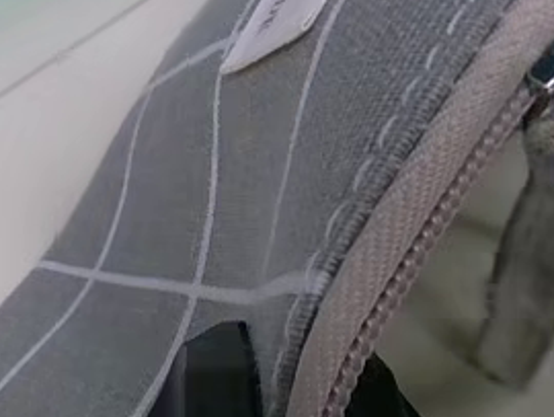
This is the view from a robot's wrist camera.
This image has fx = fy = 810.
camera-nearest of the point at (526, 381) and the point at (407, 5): point at (407, 5)
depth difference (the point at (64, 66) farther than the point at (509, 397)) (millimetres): 133
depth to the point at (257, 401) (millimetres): 70
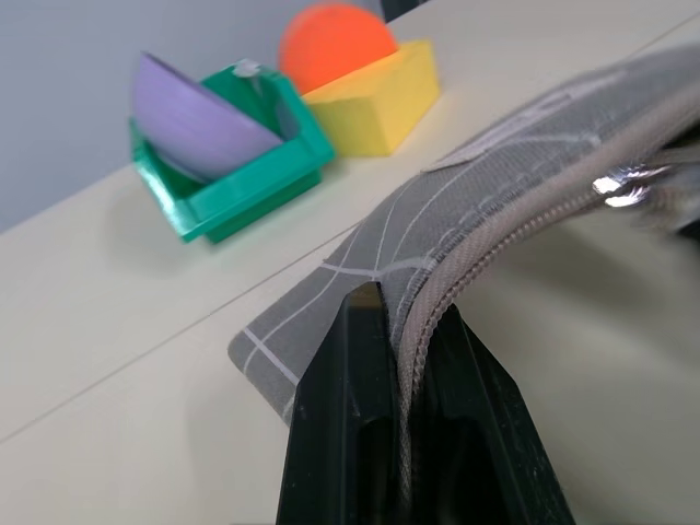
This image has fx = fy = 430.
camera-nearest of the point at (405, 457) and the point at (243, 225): point at (405, 457)
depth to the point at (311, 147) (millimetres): 308
